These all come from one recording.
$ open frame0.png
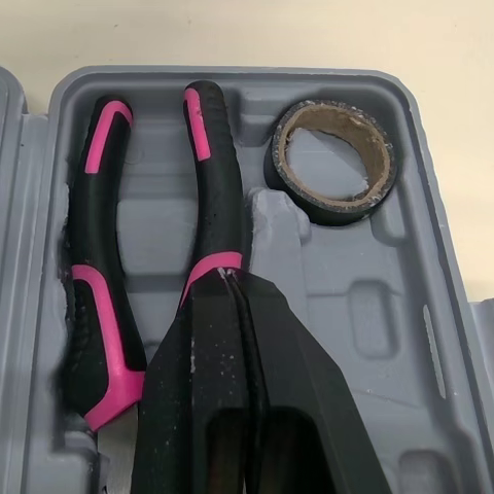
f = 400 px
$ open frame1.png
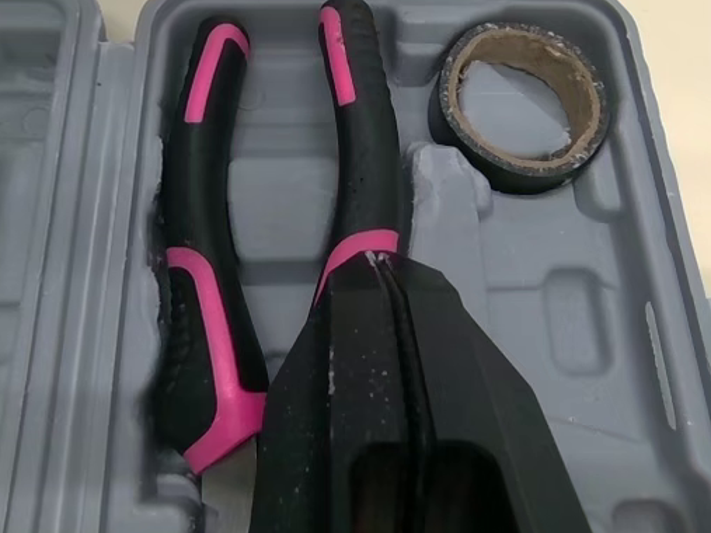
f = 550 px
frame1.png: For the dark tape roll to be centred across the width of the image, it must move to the left.
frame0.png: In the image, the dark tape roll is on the right.
